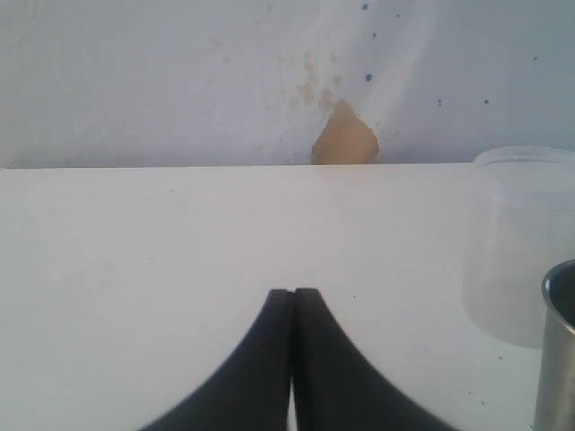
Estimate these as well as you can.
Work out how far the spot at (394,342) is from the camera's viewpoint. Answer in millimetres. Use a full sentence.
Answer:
Along the camera's viewing axis, the spot at (394,342) is 367 millimetres out.
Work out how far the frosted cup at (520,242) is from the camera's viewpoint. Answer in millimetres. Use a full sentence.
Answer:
Along the camera's viewing axis, the frosted cup at (520,242) is 327 millimetres out.
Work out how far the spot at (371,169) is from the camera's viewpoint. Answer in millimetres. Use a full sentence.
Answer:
Along the camera's viewing axis, the spot at (371,169) is 715 millimetres out.
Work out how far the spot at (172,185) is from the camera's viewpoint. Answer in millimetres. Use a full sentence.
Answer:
Along the camera's viewing axis, the spot at (172,185) is 682 millimetres out.
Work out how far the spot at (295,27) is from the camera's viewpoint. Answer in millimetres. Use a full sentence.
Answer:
Along the camera's viewing axis, the spot at (295,27) is 664 millimetres out.
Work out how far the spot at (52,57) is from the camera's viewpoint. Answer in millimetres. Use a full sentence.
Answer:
Along the camera's viewing axis, the spot at (52,57) is 705 millimetres out.
